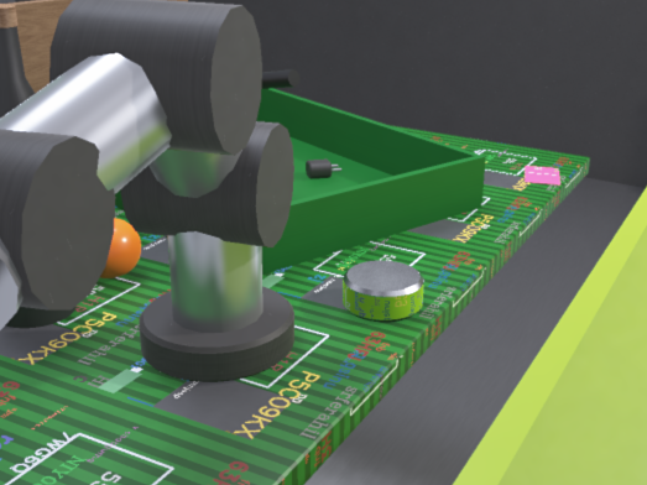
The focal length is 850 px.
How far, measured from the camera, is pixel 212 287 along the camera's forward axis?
0.762 metres

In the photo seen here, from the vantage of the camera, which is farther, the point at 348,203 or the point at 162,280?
the point at 348,203

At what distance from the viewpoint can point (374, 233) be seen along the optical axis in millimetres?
1069

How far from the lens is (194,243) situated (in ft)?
2.450

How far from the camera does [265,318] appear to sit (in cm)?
80.4

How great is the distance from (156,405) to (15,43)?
0.346m

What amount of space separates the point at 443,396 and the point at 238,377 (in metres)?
1.598

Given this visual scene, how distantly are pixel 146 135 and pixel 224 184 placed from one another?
0.124 m

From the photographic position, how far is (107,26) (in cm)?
60.5

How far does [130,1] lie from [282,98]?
0.875 metres

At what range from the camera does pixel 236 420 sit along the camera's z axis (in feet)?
2.343

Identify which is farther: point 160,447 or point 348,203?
point 348,203

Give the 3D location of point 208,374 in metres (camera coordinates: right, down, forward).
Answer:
(-0.100, 0.115, 0.761)

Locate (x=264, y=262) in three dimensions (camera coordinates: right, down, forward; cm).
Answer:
(-6.6, 2.3, 97.3)

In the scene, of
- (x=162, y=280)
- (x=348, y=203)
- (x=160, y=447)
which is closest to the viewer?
(x=160, y=447)

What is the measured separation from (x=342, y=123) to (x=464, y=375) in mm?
1214

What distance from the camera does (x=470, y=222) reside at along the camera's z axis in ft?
3.725

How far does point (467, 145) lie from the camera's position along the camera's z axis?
1480 millimetres

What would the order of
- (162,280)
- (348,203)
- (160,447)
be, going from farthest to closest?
(348,203) > (162,280) > (160,447)

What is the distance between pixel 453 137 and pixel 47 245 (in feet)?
3.591

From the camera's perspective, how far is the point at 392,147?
50.87 inches

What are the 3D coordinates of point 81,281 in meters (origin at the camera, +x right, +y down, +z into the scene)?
(-0.154, 0.025, 0.563)

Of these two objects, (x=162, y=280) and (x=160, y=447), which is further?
(x=162, y=280)
